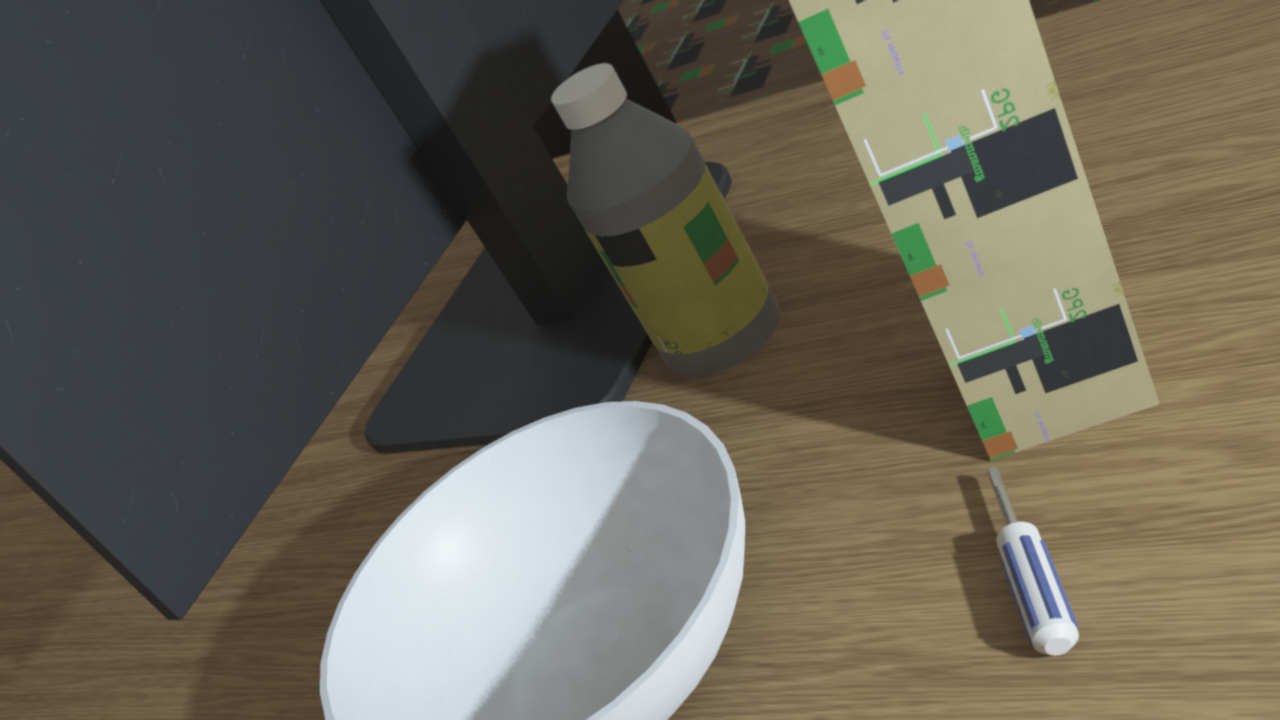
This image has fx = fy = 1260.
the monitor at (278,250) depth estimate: 54.5 centimeters.
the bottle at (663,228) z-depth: 54.6 centimeters.
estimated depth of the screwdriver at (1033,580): 40.0 centimeters.
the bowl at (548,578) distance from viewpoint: 52.1 centimeters.
